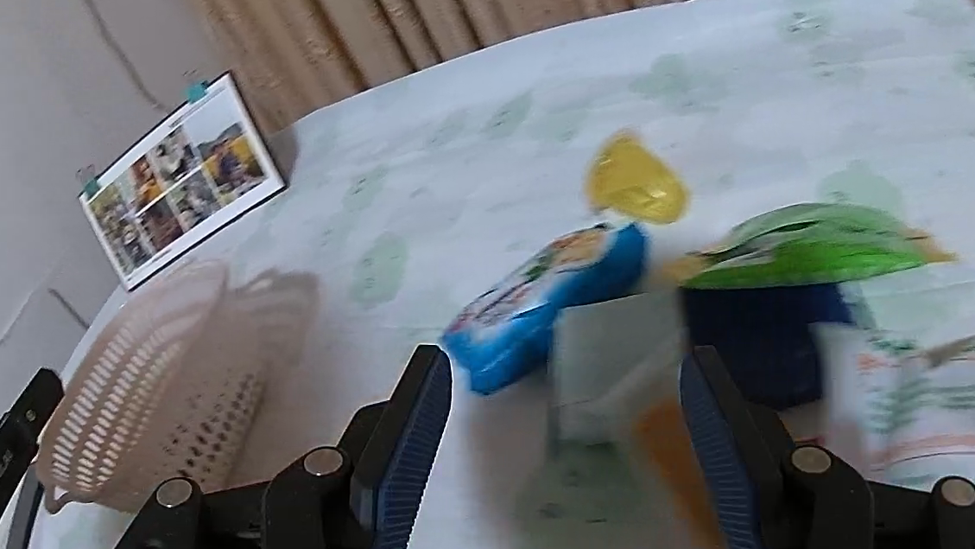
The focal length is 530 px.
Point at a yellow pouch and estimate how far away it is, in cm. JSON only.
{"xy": [636, 182], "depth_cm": 25.1}
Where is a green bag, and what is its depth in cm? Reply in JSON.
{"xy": [809, 247], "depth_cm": 14.6}
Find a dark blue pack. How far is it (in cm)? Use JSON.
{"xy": [756, 335], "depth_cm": 16.4}
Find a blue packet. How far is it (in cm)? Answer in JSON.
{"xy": [541, 315], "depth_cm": 20.3}
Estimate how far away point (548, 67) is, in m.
0.43
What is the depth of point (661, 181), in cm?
24.8
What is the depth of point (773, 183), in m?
0.25
